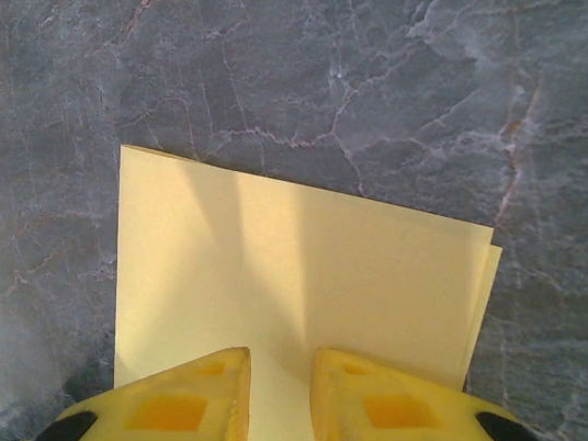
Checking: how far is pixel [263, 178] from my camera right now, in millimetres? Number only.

96

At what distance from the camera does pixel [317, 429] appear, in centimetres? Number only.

9.1

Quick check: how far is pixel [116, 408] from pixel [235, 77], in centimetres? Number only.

7.1

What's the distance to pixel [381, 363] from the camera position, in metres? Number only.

0.085

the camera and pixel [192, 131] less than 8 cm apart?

No

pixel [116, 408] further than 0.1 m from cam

No

